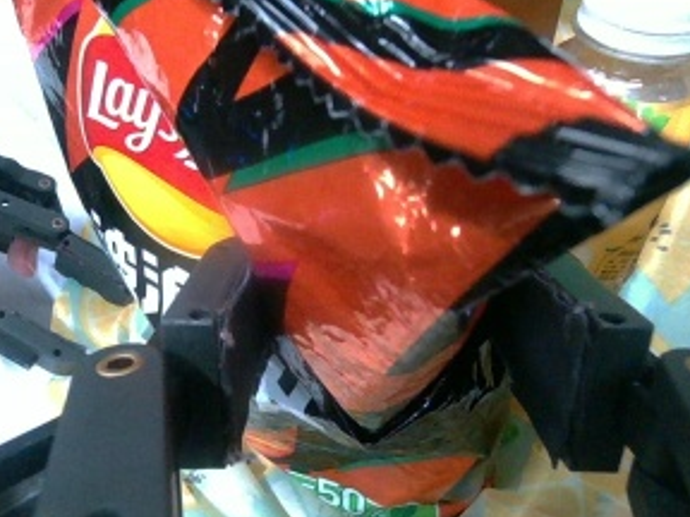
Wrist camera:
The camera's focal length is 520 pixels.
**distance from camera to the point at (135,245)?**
0.118 m

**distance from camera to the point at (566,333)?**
0.078 m

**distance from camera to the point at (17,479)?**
0.065 m

